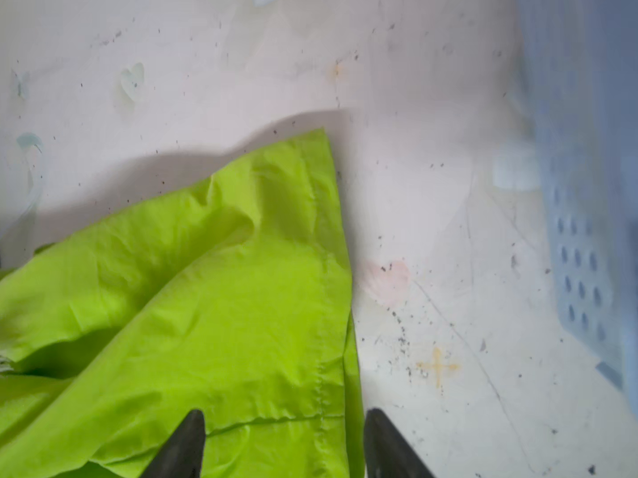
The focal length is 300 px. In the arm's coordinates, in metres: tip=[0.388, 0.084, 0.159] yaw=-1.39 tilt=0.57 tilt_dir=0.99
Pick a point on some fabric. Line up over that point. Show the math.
Fabric: at (186, 306)
Going straight down, the gripper lands at: (364, 307)
Gap right in the picture ~ -0.102 m
Gap up in the picture ~ 0.008 m
Picture right, in the arm's axes = (cos(yaw), sin(yaw)) = (cos(-1.39), sin(-1.39)) = (0.180, -0.984)
Picture up, in the arm's axes = (-sin(yaw), cos(yaw)) = (0.984, 0.180)
Move = gap right * picture right + gap up * picture up = -0.102 * (0.180, -0.984) + 0.008 * (0.984, 0.180) = (-0.010, 0.102) m
Target = tip + move = (0.388, 0.084) + (-0.010, 0.102) = (0.378, 0.186) m
Distance to move = sqrt((-0.010)**2 + 0.102**2) = 0.102 m
Already lined up (within 0.02 m)? 0.102 >= 0.02, so no
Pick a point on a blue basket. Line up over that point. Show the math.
Blue basket: at (621, 33)
Going straight down, the gripper lands at: (364, 307)
Gap right in the picture ~ 0.130 m
Gap up in the picture ~ 0.153 m
Picture right, in the arm's axes = (cos(yaw), sin(yaw)) = (cos(-1.39), sin(-1.39)) = (0.180, -0.984)
Picture up, in the arm's axes = (-sin(yaw), cos(yaw)) = (0.984, 0.180)
Move = gap right * picture right + gap up * picture up = 0.130 * (0.180, -0.984) + 0.153 * (0.984, 0.180) = (0.174, -0.100) m
Target = tip + move = (0.388, 0.084) + (0.174, -0.100) = (0.562, -0.016) m
Distance to move = sqrt(0.174**2 + (-0.100)**2) = 0.201 m
Already lined up (within 0.02 m)? 0.201 >= 0.02, so no
